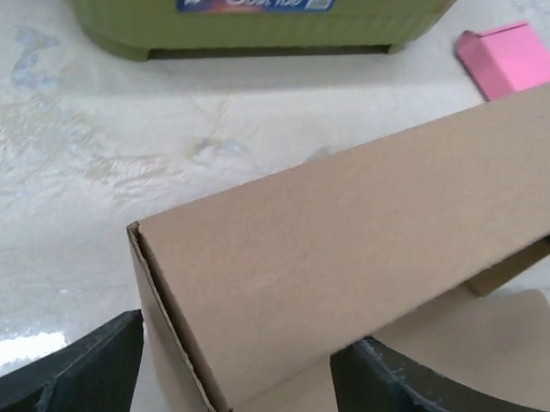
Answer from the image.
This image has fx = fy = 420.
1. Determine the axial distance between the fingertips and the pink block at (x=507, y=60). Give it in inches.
Roughly 13.5 in ahead of the tips.
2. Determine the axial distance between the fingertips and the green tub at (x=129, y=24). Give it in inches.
Roughly 9.2 in ahead of the tips.
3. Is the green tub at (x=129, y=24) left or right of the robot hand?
Left, as far as I can tell.
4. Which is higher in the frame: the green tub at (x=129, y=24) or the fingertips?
In the frame, the green tub at (x=129, y=24) appears higher than the fingertips.
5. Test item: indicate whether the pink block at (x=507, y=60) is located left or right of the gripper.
The pink block at (x=507, y=60)? right.
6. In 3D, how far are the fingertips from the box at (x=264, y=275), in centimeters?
The box at (x=264, y=275) is 3.4 cm away.
